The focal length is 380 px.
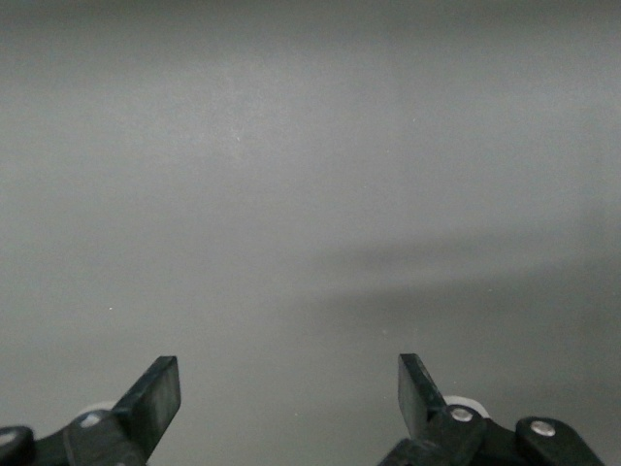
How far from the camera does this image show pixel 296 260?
1.687 feet

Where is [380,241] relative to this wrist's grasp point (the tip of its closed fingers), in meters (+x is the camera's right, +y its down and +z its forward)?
(0.101, -0.057, 0.344)

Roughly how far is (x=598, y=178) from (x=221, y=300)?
0.532 metres

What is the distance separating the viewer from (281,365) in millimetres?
539

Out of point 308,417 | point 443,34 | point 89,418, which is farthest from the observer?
point 308,417

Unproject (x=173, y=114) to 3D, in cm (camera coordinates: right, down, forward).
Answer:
(-18.2, -15.9, 48.4)

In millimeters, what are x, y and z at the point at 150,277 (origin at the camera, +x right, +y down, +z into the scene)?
(-226, 55, 520)

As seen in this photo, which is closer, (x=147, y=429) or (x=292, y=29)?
(x=147, y=429)

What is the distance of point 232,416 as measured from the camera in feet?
1.816

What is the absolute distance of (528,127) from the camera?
1.581 ft

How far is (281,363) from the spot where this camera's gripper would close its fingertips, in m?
0.395

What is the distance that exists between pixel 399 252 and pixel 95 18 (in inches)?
19.29

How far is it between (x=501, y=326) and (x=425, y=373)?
46.0cm

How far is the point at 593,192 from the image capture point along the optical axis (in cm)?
49.5

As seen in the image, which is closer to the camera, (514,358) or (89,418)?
(89,418)

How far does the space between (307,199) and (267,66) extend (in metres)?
0.175

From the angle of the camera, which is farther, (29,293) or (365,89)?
(29,293)

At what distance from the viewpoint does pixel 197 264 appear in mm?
517

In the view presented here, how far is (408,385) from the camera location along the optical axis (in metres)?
0.136

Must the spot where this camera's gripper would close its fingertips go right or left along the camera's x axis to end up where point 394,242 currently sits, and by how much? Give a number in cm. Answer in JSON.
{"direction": "right", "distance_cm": 12.0}

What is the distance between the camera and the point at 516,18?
461 millimetres

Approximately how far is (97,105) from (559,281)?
0.662 metres

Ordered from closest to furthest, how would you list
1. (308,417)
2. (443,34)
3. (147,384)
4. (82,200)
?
1. (147,384)
2. (443,34)
3. (82,200)
4. (308,417)

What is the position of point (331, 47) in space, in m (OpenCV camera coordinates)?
(0.022, -0.238, 0.469)

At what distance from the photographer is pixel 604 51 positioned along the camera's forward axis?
466 millimetres

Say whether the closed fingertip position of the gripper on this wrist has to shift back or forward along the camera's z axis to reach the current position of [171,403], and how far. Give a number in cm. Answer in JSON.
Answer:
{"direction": "back", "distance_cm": 2.1}

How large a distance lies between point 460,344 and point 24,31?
70.5 cm
